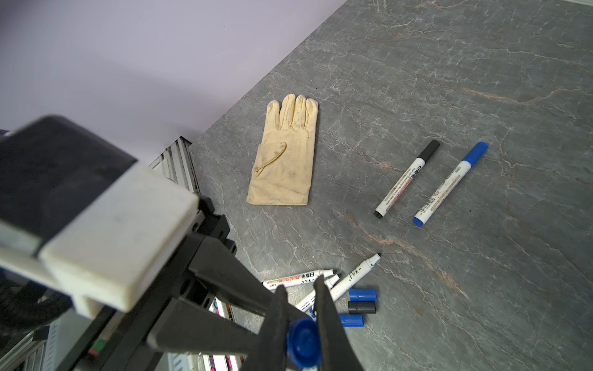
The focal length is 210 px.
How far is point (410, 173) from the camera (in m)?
0.302
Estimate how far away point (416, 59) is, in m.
0.390
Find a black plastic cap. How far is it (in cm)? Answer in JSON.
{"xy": [427, 153], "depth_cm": 30.5}
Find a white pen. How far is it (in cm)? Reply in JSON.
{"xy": [301, 279], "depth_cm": 31.1}
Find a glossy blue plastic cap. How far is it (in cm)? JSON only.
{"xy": [303, 345], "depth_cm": 7.8}
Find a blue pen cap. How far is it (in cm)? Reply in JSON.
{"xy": [480, 147], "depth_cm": 28.0}
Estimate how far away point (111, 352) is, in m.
0.091
